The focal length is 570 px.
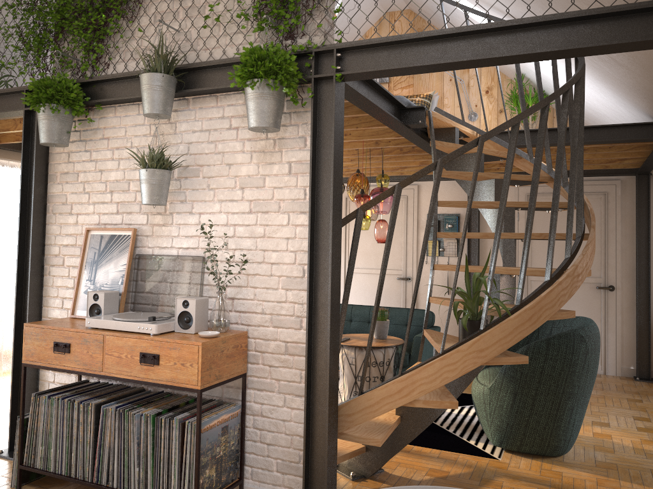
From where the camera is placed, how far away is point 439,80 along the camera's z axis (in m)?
7.60

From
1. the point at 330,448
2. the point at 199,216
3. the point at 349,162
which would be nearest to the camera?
the point at 330,448

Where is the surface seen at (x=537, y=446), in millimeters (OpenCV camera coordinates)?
(1462, 1571, 3920)

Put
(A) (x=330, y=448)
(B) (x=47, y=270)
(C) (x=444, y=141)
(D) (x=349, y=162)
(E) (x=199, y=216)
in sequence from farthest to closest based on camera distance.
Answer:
1. (D) (x=349, y=162)
2. (C) (x=444, y=141)
3. (B) (x=47, y=270)
4. (E) (x=199, y=216)
5. (A) (x=330, y=448)

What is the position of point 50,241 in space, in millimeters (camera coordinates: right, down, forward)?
(-1901, 145, 3885)

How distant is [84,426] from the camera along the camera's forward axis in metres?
3.10

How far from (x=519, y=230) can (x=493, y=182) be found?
124 inches

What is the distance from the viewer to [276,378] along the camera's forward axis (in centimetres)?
313

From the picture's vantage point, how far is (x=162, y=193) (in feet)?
10.7

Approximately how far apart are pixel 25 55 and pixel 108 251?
5.09ft

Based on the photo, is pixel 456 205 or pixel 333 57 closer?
pixel 333 57

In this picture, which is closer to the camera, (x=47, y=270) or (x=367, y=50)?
(x=367, y=50)

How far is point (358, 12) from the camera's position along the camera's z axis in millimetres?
7575

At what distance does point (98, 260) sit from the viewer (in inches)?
142

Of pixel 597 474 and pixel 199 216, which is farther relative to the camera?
pixel 597 474

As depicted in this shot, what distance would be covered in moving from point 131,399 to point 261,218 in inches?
50.2

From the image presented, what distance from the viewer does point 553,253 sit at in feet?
10.5

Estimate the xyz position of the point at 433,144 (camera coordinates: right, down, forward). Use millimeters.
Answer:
(784, -556, 4148)

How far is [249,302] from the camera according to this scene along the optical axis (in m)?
3.22

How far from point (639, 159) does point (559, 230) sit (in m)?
1.39

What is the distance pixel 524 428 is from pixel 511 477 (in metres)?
0.42

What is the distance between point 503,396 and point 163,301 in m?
2.42

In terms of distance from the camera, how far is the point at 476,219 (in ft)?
23.9
